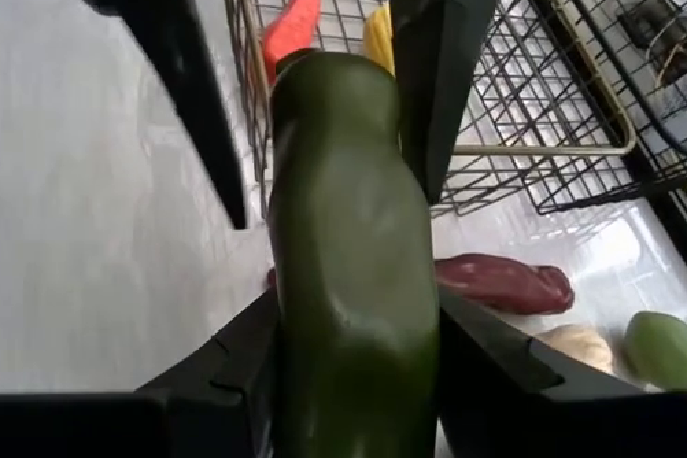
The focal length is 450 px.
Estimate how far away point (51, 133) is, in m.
0.275
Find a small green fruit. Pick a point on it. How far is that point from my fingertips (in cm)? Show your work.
Where the fingertips would meet: at (351, 301), depth: about 10.9 cm
Small green fruit: at (667, 351), depth: about 31.6 cm
Ahead = object depth - fingertip depth = 31.6 - 10.9 = 20.7 cm
Right of the fingertips: about 24.7 cm
Down from the fingertips: about 7.2 cm
Distance = sqrt(ahead^2 + right^2 + down^2) = sqrt(20.7^2 + 24.7^2 + 7.2^2) = 33.0 cm
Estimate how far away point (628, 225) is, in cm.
41.2
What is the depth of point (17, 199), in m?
0.251
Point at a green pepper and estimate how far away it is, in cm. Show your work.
Location: (350, 217)
Edge pixels: (276, 263), (431, 258)
Size in the image = sqrt((431 - 276)^2 + (263 - 258)^2) = 155 px
Physical size: about 3.0 cm
Distance = focal length * physical size / size in the image = 450 * 3.0 / 155 = 8.7 cm
